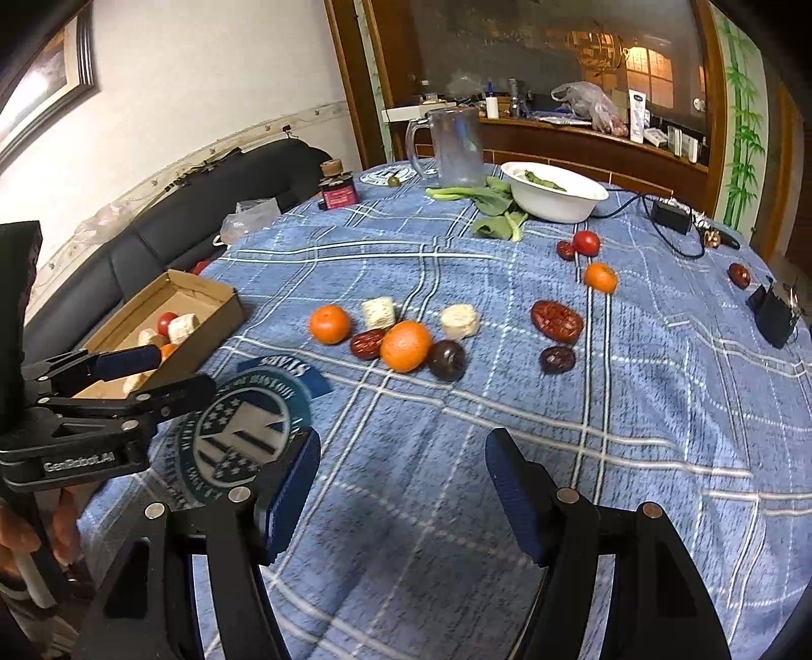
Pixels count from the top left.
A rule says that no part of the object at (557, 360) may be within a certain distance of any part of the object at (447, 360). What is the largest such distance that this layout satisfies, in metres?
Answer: 0.053
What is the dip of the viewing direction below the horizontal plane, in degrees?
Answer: 42
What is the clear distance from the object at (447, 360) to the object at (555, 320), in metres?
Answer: 0.067
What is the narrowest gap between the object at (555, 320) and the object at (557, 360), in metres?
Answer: 0.013
